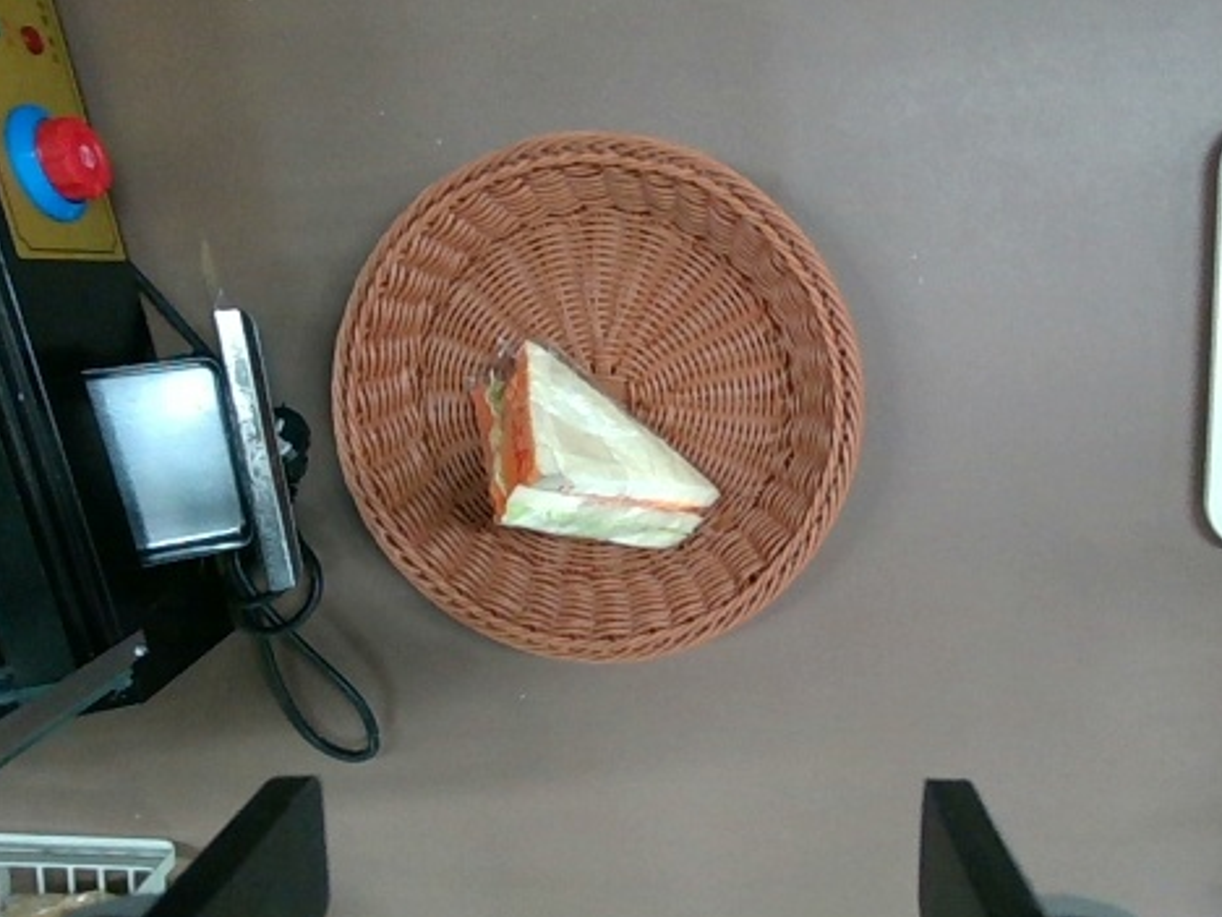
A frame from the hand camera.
Prompt: How wide is the basket seen at x=599, y=395 from the gripper's point of view, in millimeters?
Response: 288 millimeters

Prompt: From the camera, how far is the basket seen at x=599, y=395, in millimeters?
Response: 557 millimeters

Prompt: Camera-to-sandwich seen at x=588, y=455 range, in millimeters?
Response: 517 millimeters

Prompt: I need the length of the sandwich seen at x=588, y=455. Give it in millimeters.
Response: 137 millimeters

